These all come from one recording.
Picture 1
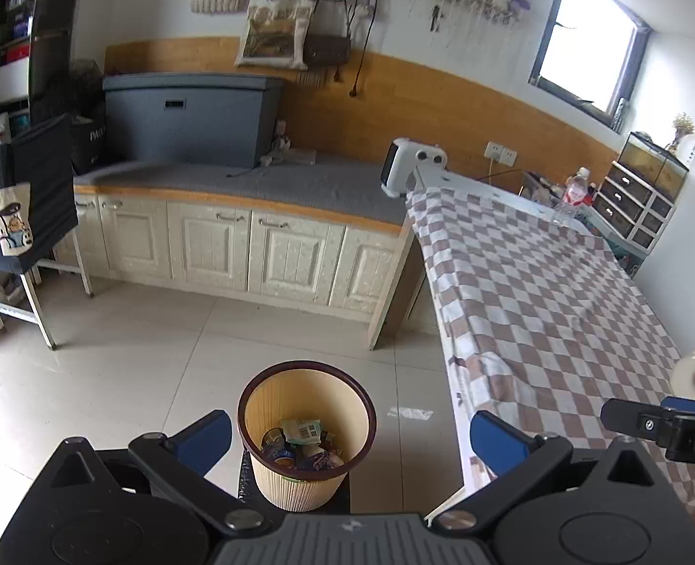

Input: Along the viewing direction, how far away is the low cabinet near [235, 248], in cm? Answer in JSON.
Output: {"answer_cm": 135.2}
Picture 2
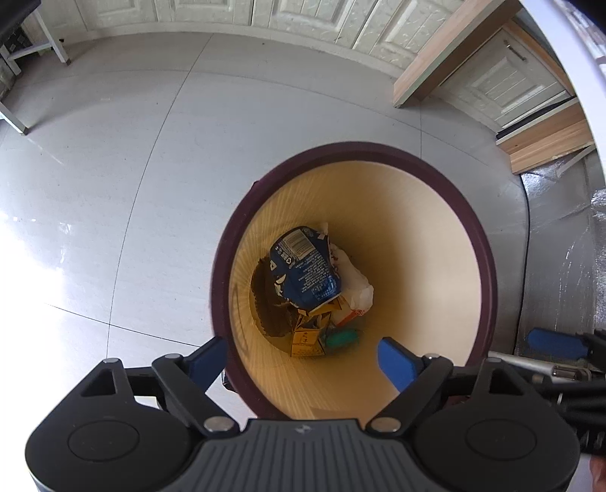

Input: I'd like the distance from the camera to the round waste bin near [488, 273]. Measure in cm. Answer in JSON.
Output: {"answer_cm": 22.2}
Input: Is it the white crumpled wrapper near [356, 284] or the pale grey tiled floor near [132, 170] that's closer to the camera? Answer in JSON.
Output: {"answer": "white crumpled wrapper"}
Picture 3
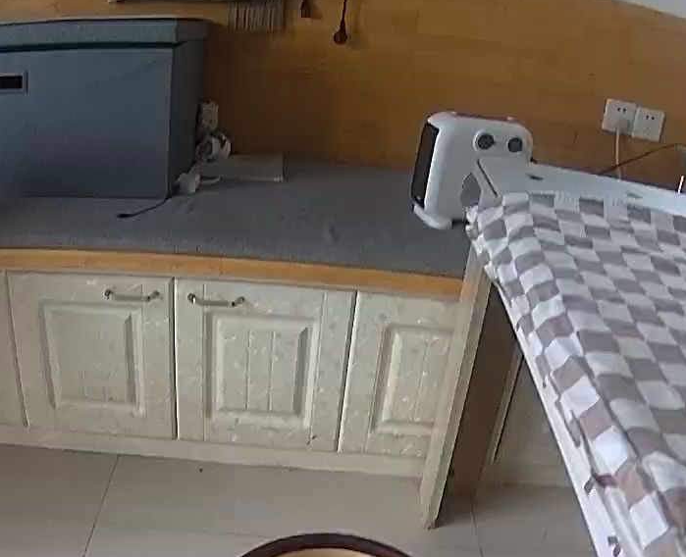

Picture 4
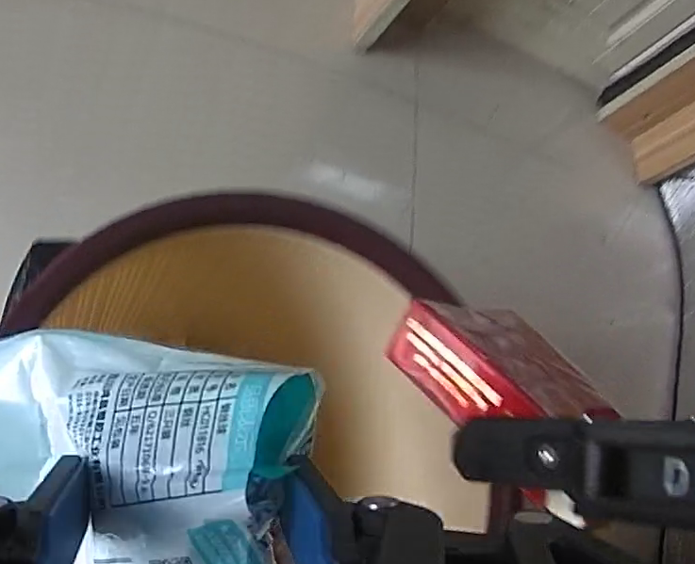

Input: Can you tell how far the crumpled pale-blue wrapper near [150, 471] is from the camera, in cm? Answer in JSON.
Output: {"answer_cm": 13.5}
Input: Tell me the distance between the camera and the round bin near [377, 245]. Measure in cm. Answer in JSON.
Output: {"answer_cm": 31.7}
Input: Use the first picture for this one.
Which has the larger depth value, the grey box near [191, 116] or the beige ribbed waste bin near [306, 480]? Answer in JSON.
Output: {"answer": "grey box"}
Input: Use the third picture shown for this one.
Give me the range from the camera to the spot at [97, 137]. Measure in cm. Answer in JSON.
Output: {"answer_cm": 143.0}
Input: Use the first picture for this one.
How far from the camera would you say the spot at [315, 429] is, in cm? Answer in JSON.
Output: {"answer_cm": 70.1}
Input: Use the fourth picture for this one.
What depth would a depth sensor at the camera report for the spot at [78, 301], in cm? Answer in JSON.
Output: {"answer_cm": 27.1}
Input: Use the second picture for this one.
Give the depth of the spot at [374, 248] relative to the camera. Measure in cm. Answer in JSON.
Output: {"answer_cm": 37.8}
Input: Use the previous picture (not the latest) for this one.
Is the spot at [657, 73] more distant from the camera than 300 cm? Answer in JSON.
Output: {"answer": false}
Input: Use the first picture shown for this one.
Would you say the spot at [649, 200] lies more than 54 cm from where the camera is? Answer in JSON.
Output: {"answer": true}
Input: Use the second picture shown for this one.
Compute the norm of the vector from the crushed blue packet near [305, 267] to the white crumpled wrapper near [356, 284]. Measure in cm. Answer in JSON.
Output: {"answer_cm": 7.3}
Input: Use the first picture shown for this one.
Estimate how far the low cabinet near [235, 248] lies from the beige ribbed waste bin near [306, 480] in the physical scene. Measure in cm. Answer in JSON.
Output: {"answer_cm": 102.7}
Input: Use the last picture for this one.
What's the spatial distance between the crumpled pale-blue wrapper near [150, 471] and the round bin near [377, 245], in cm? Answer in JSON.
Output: {"answer_cm": 19.8}
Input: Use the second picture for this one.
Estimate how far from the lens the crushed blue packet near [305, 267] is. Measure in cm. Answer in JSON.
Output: {"answer_cm": 34.9}
